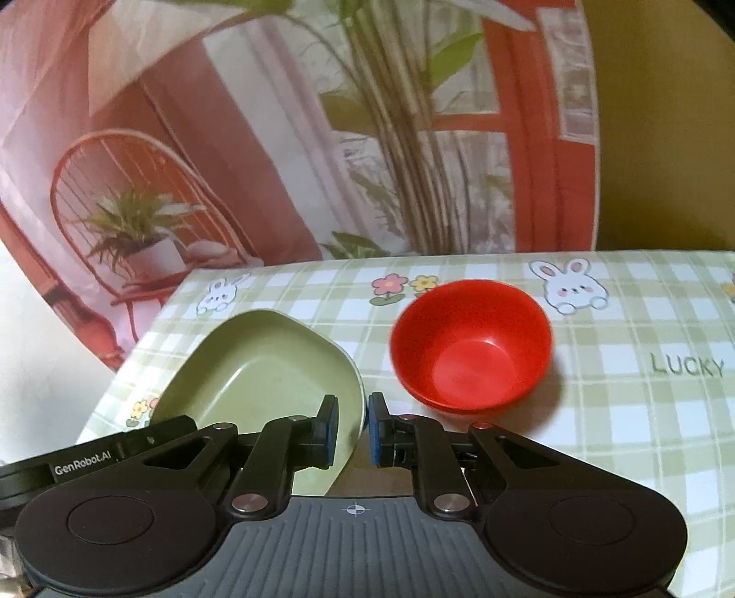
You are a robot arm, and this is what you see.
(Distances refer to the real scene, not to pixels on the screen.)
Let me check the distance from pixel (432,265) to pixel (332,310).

12.8cm

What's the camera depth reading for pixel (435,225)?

41.9cm

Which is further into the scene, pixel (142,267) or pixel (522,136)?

pixel (142,267)

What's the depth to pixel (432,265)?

39.1cm

